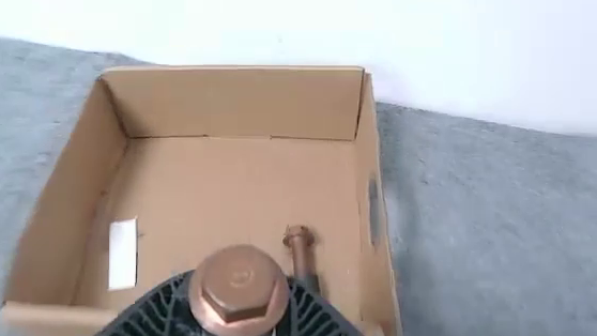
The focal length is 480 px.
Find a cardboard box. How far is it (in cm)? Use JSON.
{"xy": [219, 155], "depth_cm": 37.1}
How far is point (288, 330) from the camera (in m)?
0.112
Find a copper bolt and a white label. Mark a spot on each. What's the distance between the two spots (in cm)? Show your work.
Copper bolt: at (299, 238), depth ≈ 30.6 cm
White label: at (122, 230), depth ≈ 33.3 cm
Difference across the image ≈ 12.0 cm
Depth difference = 33.3 − 30.6 = 2.7 cm
Distance = √(difference across the image² + depth difference²) = √(12.0² + 2.7²) = 12.3 cm
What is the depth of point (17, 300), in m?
0.252
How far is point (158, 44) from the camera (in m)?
0.438
